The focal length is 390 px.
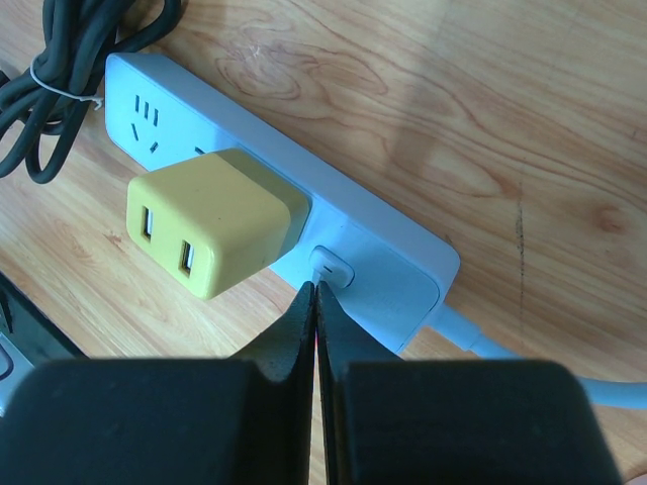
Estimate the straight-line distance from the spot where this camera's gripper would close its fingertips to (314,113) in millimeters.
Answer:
71

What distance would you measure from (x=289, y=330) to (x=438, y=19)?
102 millimetres

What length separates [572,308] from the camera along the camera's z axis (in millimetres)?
129

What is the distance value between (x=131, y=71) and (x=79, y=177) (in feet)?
0.504

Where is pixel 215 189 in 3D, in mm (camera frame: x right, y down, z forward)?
(-32, -16, 120)

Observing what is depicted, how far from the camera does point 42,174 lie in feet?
0.735

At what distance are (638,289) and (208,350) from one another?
0.242 meters

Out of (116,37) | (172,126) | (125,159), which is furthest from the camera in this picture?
(125,159)

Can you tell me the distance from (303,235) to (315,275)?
0.051 feet

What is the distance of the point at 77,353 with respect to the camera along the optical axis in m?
0.443

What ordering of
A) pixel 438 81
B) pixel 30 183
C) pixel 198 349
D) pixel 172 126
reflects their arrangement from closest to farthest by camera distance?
pixel 438 81 < pixel 172 126 < pixel 198 349 < pixel 30 183

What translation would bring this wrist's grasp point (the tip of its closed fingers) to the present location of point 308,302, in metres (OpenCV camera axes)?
(-0.002, -0.001, -0.029)

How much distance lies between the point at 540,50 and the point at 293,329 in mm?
102

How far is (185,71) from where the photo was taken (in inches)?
6.94

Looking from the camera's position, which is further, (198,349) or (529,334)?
(198,349)

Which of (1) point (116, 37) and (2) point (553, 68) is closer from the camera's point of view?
(2) point (553, 68)

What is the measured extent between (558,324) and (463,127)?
75 millimetres

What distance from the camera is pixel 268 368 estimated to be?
7.2cm

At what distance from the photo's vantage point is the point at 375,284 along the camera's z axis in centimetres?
13.6

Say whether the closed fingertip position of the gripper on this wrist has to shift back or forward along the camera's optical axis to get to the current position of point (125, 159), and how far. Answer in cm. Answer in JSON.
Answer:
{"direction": "forward", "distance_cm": 9.1}

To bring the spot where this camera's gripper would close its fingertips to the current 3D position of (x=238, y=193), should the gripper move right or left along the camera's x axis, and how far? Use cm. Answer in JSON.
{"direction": "left", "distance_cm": 2.4}

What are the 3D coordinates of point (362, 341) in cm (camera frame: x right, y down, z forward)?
(1.0, 2.3, 9.0)

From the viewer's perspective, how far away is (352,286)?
0.141m

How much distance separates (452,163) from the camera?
133mm

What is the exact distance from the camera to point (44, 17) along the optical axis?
0.555 ft

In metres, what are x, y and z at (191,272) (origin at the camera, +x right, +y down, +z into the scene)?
(-0.037, 0.009, 0.113)

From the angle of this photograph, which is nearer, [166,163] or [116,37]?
[166,163]
